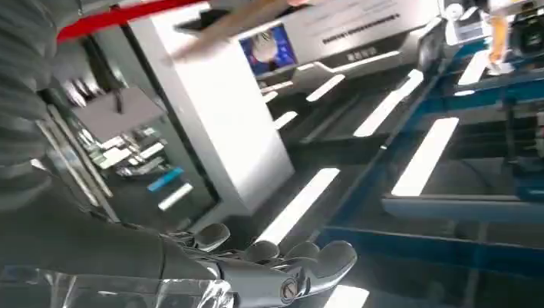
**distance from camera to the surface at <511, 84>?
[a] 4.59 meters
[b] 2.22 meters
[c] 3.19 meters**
c

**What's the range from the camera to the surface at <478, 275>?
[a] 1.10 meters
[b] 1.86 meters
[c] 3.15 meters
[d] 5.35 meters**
b

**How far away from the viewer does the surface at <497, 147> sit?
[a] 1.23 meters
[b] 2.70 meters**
b

